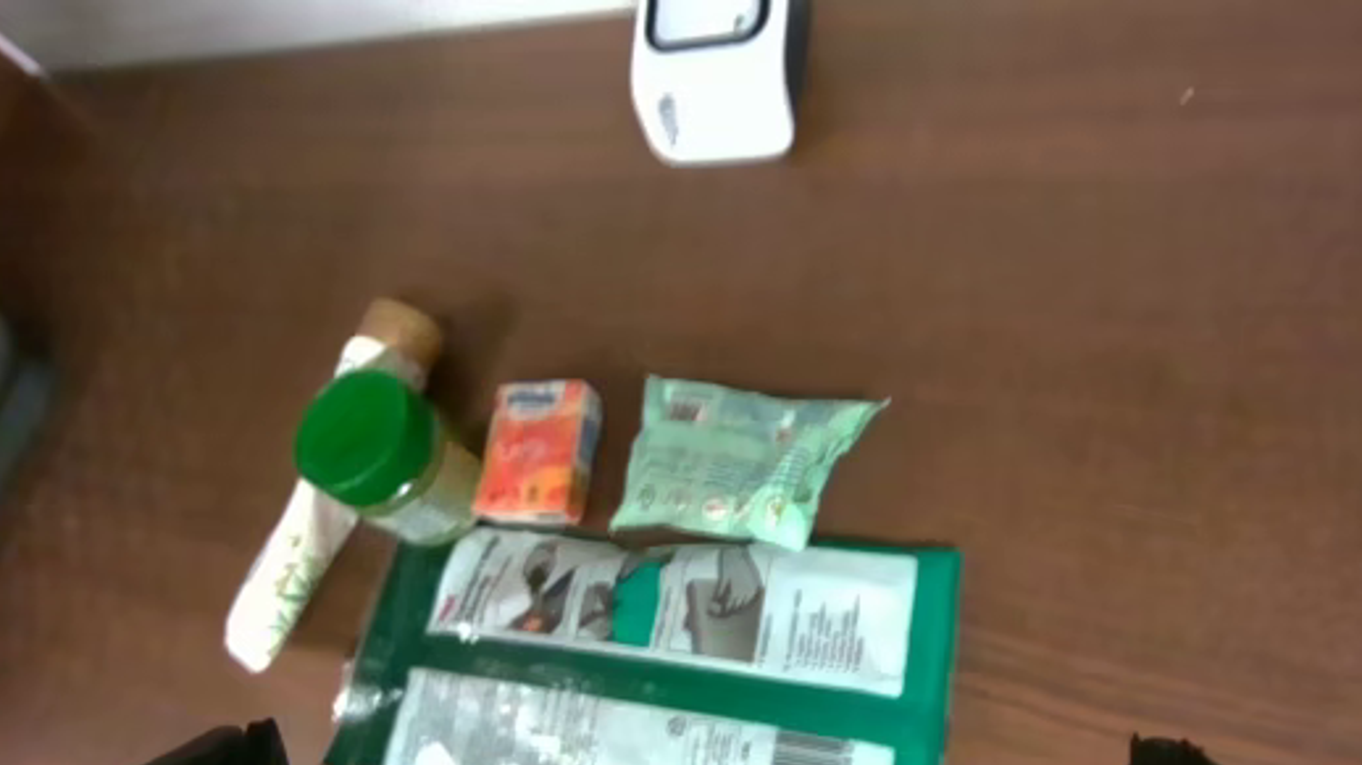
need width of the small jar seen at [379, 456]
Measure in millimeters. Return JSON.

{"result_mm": 60}

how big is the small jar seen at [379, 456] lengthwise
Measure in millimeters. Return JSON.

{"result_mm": 92}

